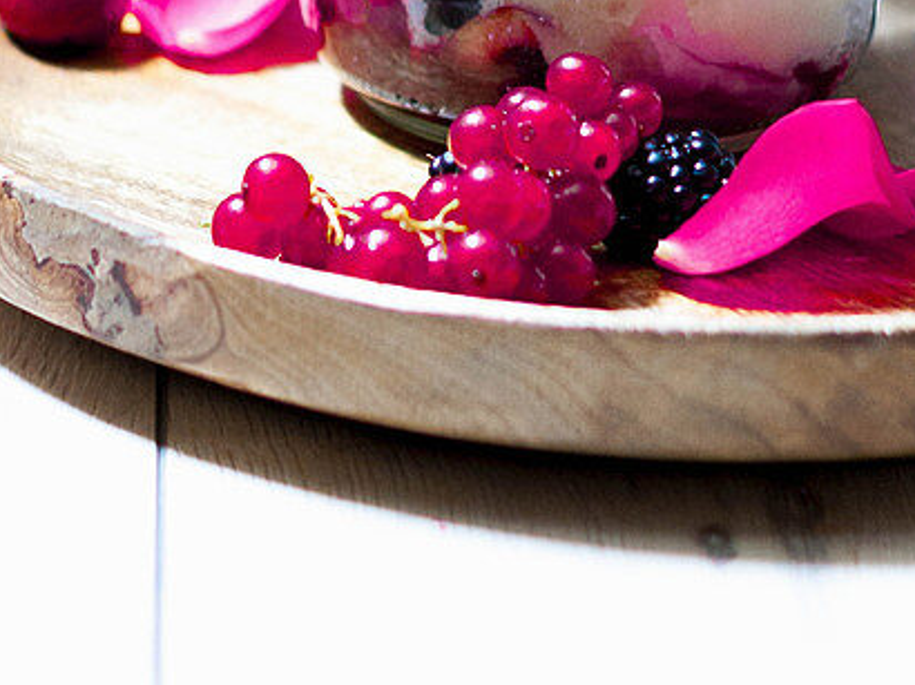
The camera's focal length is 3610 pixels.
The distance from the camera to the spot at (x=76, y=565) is 51.7 cm.
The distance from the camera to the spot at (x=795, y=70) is 59.2 cm.
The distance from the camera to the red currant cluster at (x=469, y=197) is 54.4 cm.
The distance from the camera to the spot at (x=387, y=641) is 50.0 cm.
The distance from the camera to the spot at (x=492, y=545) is 51.9 cm.
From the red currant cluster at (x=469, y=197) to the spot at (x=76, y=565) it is 8.1 cm.
